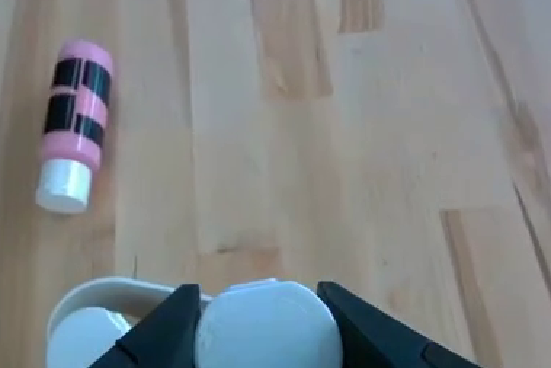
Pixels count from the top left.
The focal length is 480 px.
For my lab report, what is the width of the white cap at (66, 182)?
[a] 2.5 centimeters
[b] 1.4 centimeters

a

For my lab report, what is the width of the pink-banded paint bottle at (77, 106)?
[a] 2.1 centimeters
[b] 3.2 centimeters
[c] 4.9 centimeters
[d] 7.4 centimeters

b

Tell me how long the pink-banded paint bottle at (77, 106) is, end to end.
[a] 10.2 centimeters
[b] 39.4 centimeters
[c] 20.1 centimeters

a

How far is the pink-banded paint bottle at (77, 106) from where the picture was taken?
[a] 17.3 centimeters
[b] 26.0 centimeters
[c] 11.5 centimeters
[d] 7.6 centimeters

b

